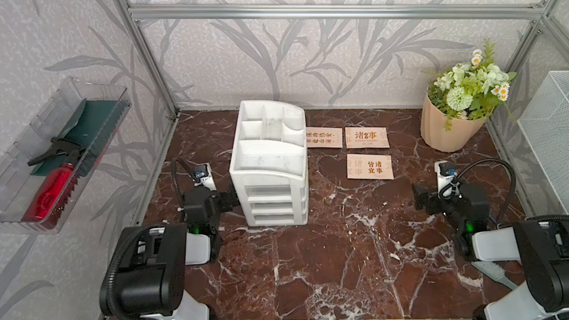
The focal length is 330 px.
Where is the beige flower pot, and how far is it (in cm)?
(435, 135), 103.9 cm
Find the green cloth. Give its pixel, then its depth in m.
(90, 128), 0.744 m
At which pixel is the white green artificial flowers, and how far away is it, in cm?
(472, 90), 84.2 cm
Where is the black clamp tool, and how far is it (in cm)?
(74, 151), 66.7 cm
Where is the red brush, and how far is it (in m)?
(51, 200), 0.591 m
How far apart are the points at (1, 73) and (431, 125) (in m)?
1.027
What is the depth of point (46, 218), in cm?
54.8
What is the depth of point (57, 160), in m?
0.659
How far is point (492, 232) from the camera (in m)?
0.650
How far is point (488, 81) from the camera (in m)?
0.846
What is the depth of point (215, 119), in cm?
120.0
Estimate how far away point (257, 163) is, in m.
0.830
